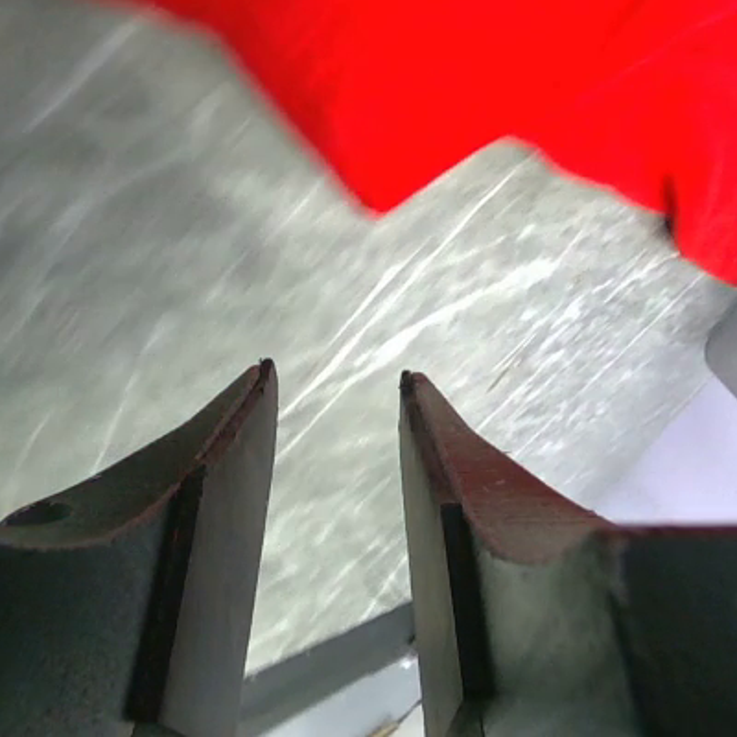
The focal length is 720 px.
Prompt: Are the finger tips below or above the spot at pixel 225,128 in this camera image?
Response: below

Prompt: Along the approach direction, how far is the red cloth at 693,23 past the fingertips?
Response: 11.7 cm

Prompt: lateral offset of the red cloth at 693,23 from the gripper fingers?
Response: 10.1 cm to the right

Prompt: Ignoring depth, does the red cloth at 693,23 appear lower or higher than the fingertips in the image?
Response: higher

